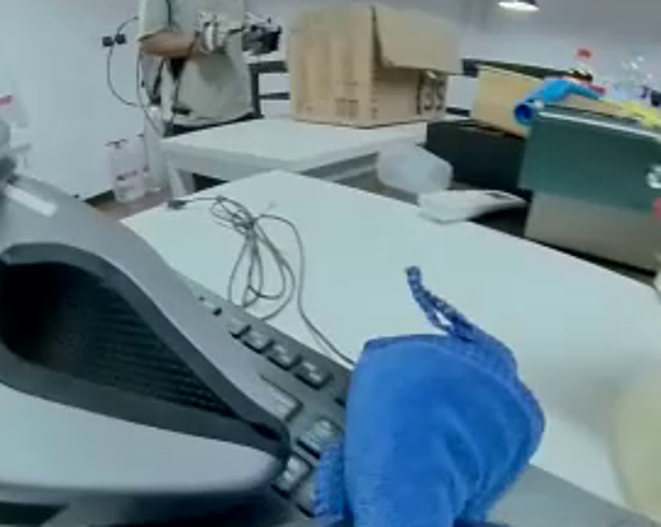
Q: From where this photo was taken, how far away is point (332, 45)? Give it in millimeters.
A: 930 mm
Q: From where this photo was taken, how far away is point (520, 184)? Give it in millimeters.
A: 318 mm
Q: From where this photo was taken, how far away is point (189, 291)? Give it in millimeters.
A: 116 mm
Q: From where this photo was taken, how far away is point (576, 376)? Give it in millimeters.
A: 175 mm
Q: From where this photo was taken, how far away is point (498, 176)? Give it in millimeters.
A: 473 mm
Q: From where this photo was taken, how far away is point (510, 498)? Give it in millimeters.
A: 97 mm
